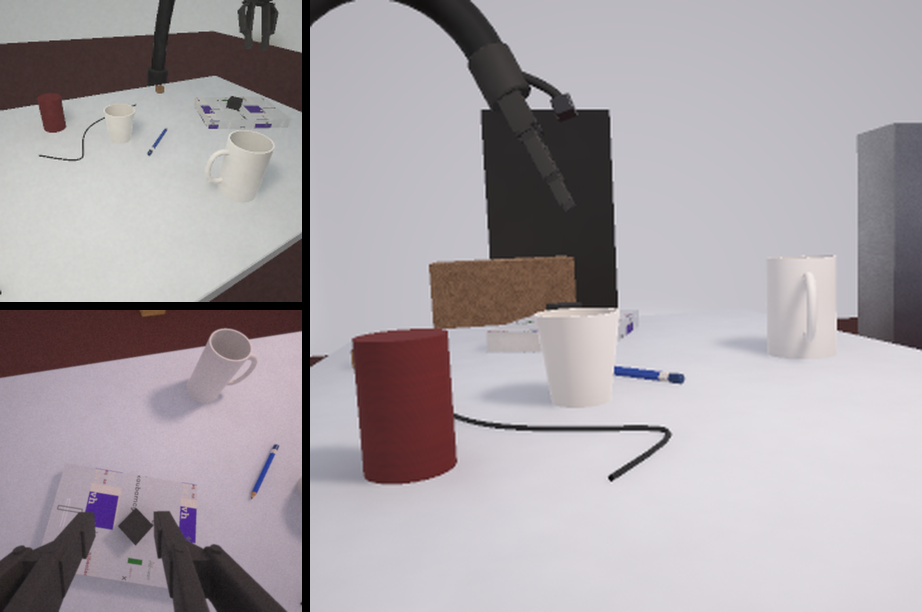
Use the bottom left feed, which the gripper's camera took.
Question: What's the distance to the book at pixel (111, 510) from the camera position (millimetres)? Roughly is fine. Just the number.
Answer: 274

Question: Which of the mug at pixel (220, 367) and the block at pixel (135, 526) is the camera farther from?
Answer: mug

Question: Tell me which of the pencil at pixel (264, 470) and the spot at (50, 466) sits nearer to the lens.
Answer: spot at (50, 466)

